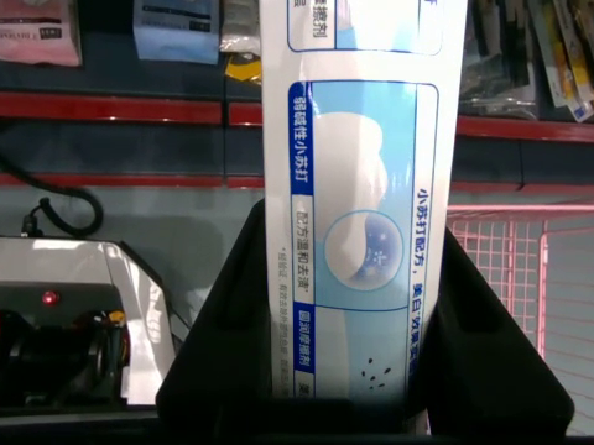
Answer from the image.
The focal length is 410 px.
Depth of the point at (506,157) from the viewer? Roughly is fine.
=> 1173 mm
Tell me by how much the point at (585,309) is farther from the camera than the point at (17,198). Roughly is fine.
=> 252 mm
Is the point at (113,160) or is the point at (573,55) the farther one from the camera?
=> The point at (113,160)
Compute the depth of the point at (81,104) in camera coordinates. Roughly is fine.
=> 612 mm
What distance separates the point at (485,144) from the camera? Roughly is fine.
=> 1162 mm
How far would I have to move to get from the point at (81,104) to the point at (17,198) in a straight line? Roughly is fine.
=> 597 mm
